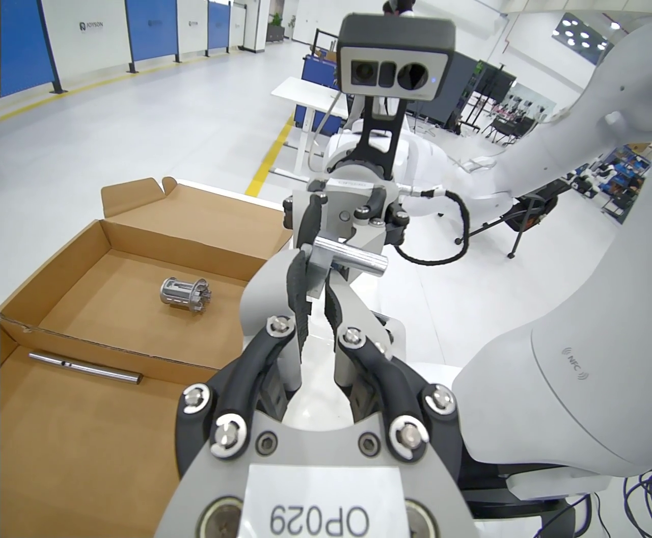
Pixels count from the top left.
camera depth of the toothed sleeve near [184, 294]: 38 centimetres
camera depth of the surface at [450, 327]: 149 centimetres
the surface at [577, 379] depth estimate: 25 centimetres
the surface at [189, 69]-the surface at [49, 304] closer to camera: the surface at [49, 304]
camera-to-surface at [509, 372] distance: 33 centimetres
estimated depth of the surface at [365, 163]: 22 centimetres
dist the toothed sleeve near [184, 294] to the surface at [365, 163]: 33 centimetres
